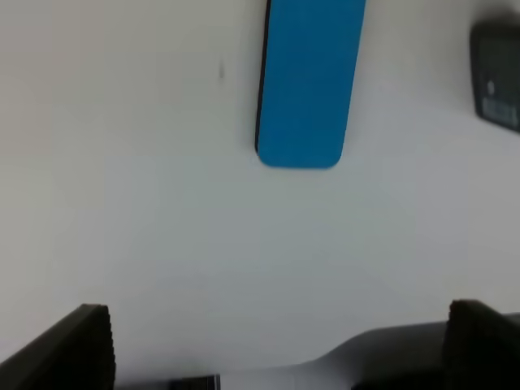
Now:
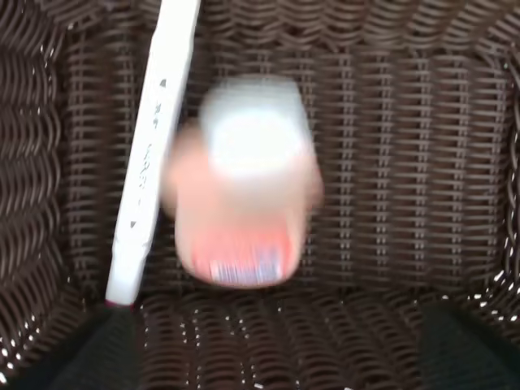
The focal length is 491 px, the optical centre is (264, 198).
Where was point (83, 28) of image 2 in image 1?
out of view
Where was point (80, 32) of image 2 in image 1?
out of view
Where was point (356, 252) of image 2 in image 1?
out of view
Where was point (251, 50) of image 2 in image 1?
out of view
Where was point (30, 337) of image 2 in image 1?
out of view
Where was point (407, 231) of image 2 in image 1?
out of view
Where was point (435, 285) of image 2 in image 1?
out of view
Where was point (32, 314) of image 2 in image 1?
out of view
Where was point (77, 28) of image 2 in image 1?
out of view
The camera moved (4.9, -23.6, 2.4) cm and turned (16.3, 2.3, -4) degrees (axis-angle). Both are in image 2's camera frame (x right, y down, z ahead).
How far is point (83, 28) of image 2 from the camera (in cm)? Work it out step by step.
Match in image 1: out of view, so can't triangulate
Depth by eye ≈ 25.1 cm
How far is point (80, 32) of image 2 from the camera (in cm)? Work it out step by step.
Match in image 1: out of view, so can't triangulate
Depth by eye ≈ 25.6 cm
